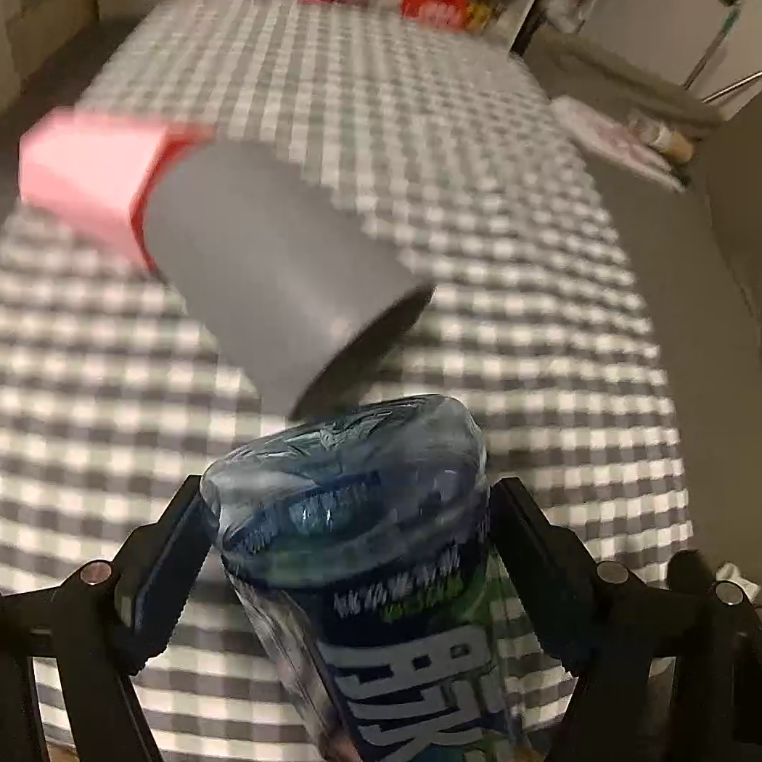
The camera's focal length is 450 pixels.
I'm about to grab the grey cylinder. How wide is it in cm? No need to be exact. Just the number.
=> 6
